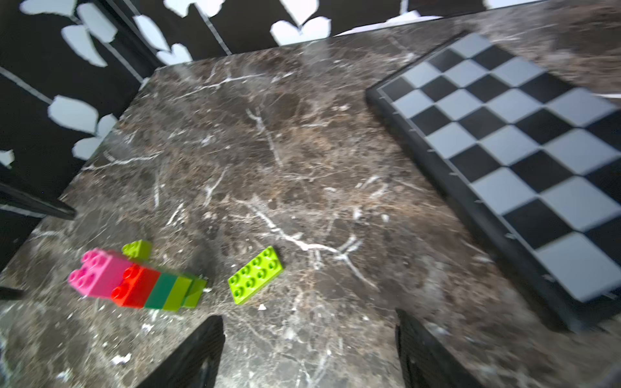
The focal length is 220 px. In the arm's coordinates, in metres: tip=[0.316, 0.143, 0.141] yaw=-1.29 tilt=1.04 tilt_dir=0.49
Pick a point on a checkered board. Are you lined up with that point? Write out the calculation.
Checkered board: at (520, 134)
Going straight down, the gripper lands at: (355, 332)
Gap right in the picture ≈ 0.172 m
Gap up in the picture ≈ 0.146 m
Picture right, in the arm's axes = (cos(yaw), sin(yaw)) = (cos(-1.29), sin(-1.29)) = (0.277, -0.961)
Picture up, in the arm's axes = (-sin(yaw), cos(yaw)) = (0.961, 0.277)
Move = gap right * picture right + gap up * picture up = 0.172 * (0.277, -0.961) + 0.146 * (0.961, 0.277) = (0.188, -0.125) m
New position = tip + move = (0.316, 0.143) + (0.188, -0.125) = (0.504, 0.018) m
Distance to move = sqrt(0.188^2 + (-0.125)^2) = 0.226 m
Lined up (within 0.02 m)? 0.226 >= 0.02, so no
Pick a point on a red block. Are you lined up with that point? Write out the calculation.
Red block: at (130, 295)
Going straight down, the gripper lands at: (355, 332)
Gap right in the picture ≈ -0.177 m
Gap up in the picture ≈ 0.024 m
Picture right, in the arm's axes = (cos(yaw), sin(yaw)) = (cos(-1.29), sin(-1.29)) = (0.277, -0.961)
Picture up, in the arm's axes = (-sin(yaw), cos(yaw)) = (0.961, 0.277)
Move = gap right * picture right + gap up * picture up = -0.177 * (0.277, -0.961) + 0.024 * (0.961, 0.277) = (-0.026, 0.177) m
New position = tip + move = (0.316, 0.143) + (-0.026, 0.177) = (0.290, 0.320) m
Distance to move = sqrt((-0.026)^2 + 0.177^2) = 0.179 m
Lined up (within 0.02 m)? 0.179 >= 0.02, so no
